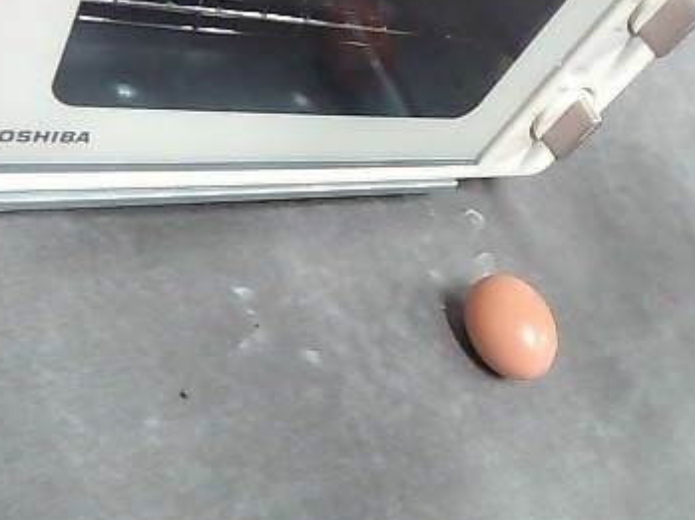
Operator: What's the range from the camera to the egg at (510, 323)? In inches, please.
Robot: Around 18.5 in
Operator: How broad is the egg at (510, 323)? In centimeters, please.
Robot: Around 4.6 cm
